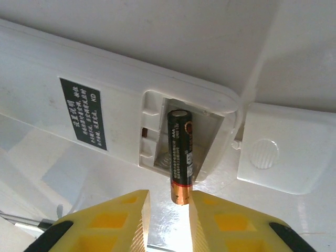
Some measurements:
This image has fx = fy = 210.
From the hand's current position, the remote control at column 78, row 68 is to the left.
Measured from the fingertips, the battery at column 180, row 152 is 1.0 inches away.
